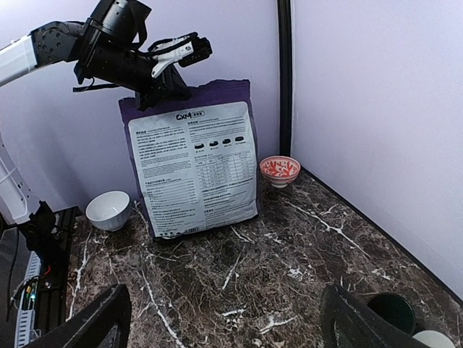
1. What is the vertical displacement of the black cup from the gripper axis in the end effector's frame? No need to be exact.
0.22 m down
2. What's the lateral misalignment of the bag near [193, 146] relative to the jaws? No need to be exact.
0.06 m to the left
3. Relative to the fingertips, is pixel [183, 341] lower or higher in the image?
Lower
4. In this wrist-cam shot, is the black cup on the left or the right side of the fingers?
Right
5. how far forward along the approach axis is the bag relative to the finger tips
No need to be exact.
About 0.38 m
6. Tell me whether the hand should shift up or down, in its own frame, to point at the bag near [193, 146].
Down
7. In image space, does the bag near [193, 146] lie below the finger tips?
No
